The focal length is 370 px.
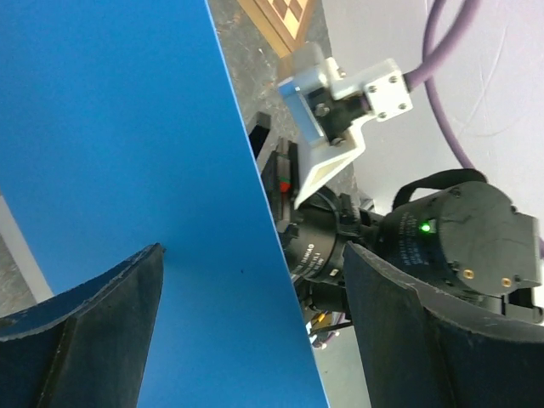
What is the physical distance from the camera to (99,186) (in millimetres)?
147

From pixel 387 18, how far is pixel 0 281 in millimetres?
697

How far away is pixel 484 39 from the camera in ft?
1.998

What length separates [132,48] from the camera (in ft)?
0.395

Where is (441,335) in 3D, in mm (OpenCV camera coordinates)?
(33, 25, 72)

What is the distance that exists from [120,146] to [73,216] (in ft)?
0.149

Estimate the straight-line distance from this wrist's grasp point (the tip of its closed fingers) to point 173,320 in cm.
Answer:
5.1

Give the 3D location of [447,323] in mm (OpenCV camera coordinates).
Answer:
(34, 23, 72)

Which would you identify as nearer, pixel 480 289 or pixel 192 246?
pixel 192 246

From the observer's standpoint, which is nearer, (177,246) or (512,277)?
(177,246)

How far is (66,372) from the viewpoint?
70mm

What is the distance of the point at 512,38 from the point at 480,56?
4.7 centimetres

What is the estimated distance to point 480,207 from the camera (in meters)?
0.183

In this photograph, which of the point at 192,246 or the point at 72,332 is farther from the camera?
the point at 192,246

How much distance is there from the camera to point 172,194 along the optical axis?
0.140 m

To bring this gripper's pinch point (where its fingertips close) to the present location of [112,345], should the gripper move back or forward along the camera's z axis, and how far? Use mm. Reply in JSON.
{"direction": "back", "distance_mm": 57}

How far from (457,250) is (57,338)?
0.166 meters

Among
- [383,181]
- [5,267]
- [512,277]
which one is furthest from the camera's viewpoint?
[383,181]

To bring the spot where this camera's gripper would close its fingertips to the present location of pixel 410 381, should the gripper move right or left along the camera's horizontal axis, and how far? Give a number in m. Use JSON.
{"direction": "right", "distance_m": 0.040}

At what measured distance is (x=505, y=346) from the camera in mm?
54

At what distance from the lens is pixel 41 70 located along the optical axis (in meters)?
0.136

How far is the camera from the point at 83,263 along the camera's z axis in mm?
164

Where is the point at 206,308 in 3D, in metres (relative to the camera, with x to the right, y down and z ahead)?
(-0.028, 0.045, 0.156)

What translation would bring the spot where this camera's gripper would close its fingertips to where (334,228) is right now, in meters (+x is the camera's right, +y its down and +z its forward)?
(0.046, -0.004, 0.083)

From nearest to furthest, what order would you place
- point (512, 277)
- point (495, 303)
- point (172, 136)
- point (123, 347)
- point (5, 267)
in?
point (123, 347) < point (172, 136) < point (512, 277) < point (495, 303) < point (5, 267)

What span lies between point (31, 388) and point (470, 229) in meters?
0.182

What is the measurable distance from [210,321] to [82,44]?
0.118 metres
